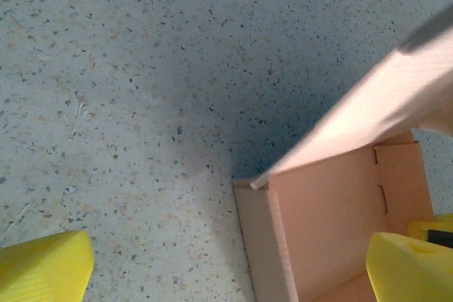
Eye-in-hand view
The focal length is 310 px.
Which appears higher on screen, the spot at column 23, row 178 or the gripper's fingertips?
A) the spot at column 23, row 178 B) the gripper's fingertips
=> A
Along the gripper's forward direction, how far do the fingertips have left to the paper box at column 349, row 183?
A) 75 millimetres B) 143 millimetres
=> B
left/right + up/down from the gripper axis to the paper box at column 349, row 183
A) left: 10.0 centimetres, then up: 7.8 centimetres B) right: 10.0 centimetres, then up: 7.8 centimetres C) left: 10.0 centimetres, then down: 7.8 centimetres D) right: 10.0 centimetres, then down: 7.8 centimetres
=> D
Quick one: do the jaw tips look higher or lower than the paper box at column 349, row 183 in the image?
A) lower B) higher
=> A
